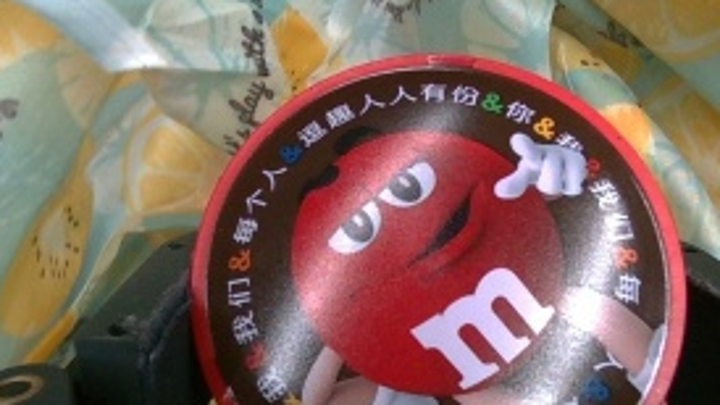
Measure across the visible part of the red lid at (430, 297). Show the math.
Physical span ≈ 5.5 cm
Endpoints: (195, 297), (681, 297)
Apparent span = 681 − 195 = 486 px
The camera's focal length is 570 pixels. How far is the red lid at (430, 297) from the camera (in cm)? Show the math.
Depth = focal length × physical span ÷ apparent span = 570 × 5.5 ÷ 486 = 6.5 cm
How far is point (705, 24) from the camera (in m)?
0.108
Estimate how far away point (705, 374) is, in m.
0.075
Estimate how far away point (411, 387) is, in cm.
6.1
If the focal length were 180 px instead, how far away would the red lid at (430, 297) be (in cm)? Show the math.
Depth = focal length × physical span ÷ apparent span = 180 × 5.5 ÷ 486 = 2.0 cm
